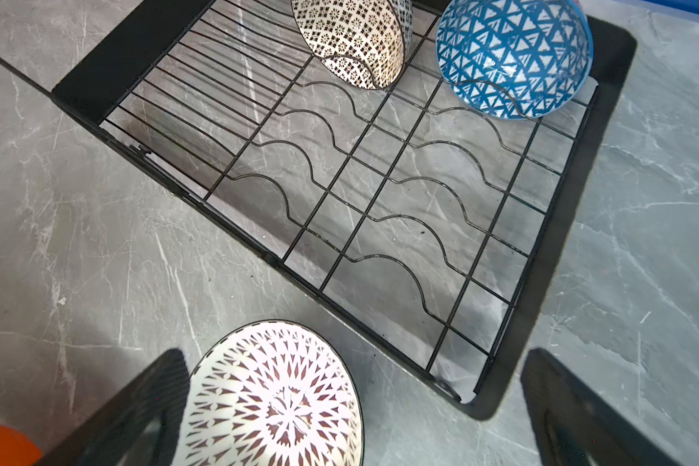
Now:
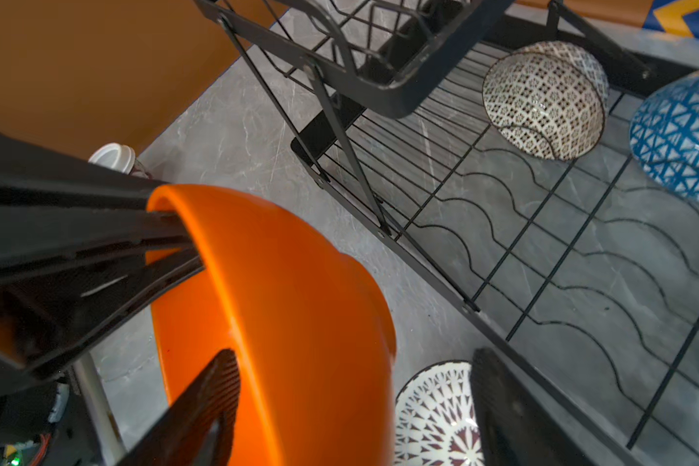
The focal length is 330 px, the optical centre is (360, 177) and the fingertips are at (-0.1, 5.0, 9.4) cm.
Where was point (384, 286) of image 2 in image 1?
[202, 253]
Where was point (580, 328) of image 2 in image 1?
[393, 257]
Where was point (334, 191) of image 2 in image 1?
[129, 152]
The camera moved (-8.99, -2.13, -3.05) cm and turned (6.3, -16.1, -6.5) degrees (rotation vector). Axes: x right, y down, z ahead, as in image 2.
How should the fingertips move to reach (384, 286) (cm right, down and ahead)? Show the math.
Same point in image 1: (202, 253)
Lens distortion: small
Corrected for the turn = (202, 253) rotated by (-6.3, 16.1, 6.5) degrees = (293, 271)
Shift in x = 293 - 384 = -91 px
Pixels from centre = 293 - 360 = -67 px
Depth = (focal length * move right - pixels from centre * move ahead) / shift = (330 * (-8.99) - (-67) * (-3.05)) / (-91) = (-2966.7 - 204.35) / (-91) = -3171.05 / (-91) = 34.8 cm
Right of the camera ≈ 2.6 cm
Down from the camera ≈ 10.8 cm
Offset = (right, down, depth) - fingertips = (2.6, 10.8, 34.8) - (-0.1, 5.0, 9.4) = (2.7, 5.8, 25.4) cm
Between the fingers? no
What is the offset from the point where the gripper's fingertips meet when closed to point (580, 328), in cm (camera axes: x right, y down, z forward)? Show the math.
Same point in image 1: (393, 257)
Lens distortion: small
Corrected for the turn = (393, 257) rotated by (-6.3, 16.1, 6.5) degrees = (482, 313)
Shift in x = 482 - 580 = -98 px
Pixels from centre = 482 - 360 = 122 px
Depth = (focal length * move right - pixels from centre * move ahead) / shift = (330 * (-8.99) - 122 * (-3.05)) / (-98) = (-2966.7 - (-372.1)) / (-98) = -2594.6 / (-98) = 26.5 cm
Right of the camera ≈ 17.8 cm
Down from the camera ≈ 11.4 cm
Offset = (right, down, depth) - fingertips = (17.8, 11.4, 26.5) - (-0.1, 5.0, 9.4) = (17.9, 6.4, 17.1) cm
Between the fingers? no
